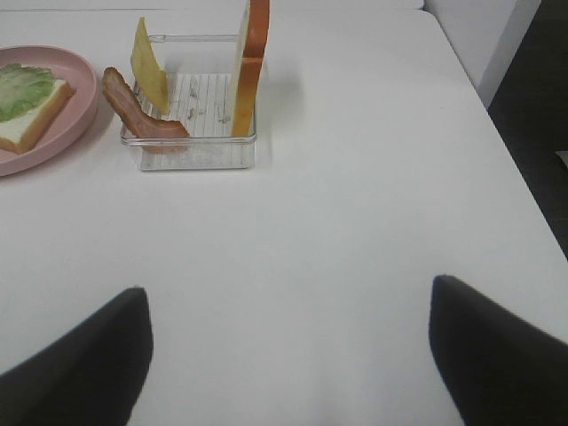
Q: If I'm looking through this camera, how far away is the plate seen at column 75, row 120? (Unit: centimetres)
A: 47.0
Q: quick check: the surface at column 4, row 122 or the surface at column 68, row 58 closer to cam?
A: surface at column 4, row 122
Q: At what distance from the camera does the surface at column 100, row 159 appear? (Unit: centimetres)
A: 47.9
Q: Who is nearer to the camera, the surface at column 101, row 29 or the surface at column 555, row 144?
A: surface at column 101, row 29
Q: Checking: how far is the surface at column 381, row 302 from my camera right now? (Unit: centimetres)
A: 37.9
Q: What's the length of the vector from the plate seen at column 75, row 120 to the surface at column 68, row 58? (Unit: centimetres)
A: 12.9
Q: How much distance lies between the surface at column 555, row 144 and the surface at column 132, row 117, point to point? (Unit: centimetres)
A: 166.1
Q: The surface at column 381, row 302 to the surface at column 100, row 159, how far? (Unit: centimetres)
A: 32.4
